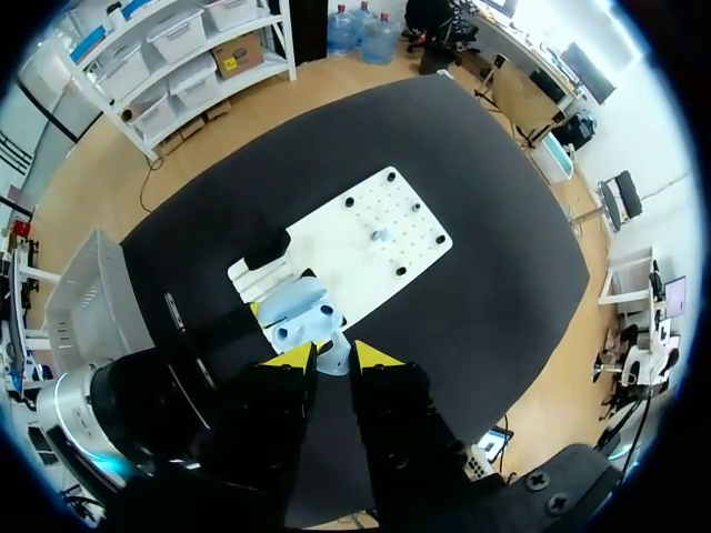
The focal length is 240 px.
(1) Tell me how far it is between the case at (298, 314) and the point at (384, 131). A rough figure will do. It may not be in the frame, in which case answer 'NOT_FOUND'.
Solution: 359 mm
